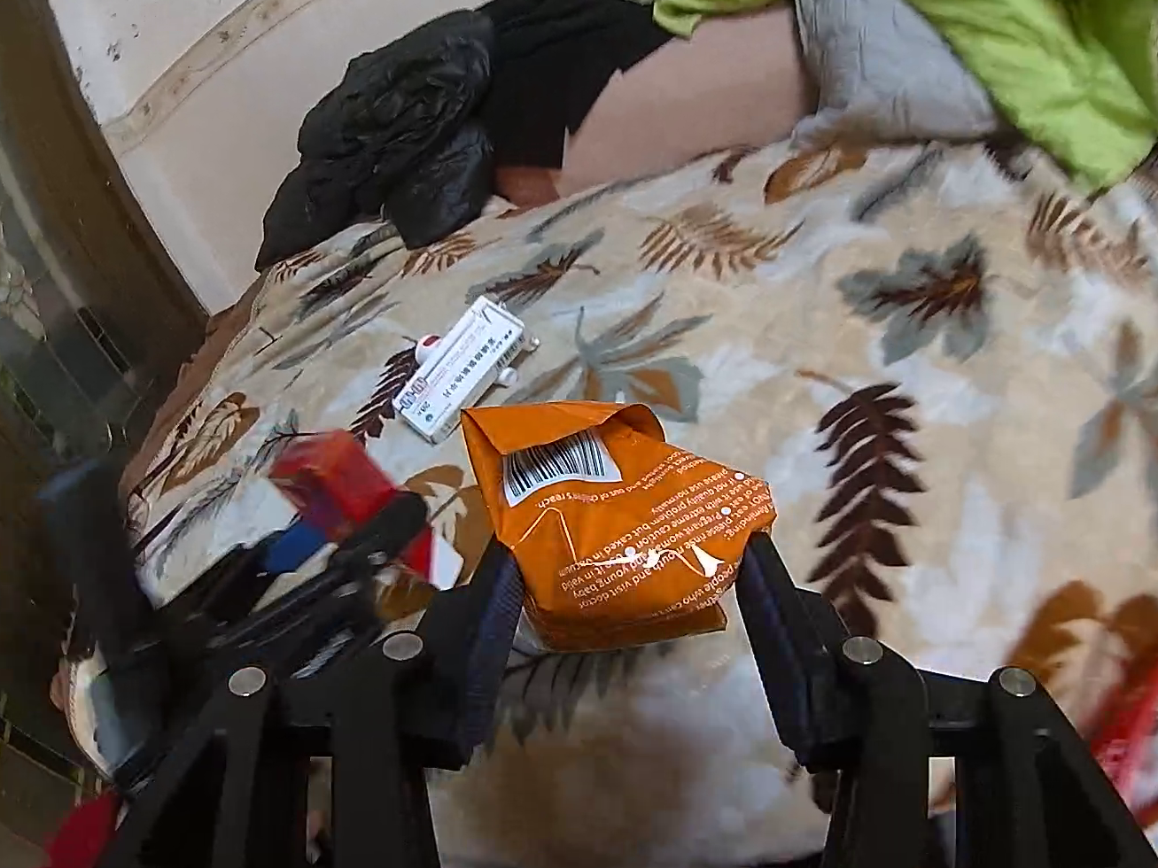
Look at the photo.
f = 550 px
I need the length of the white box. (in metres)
0.116
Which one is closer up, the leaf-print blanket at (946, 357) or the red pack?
red pack
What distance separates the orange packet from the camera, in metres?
0.122
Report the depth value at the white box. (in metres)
0.389
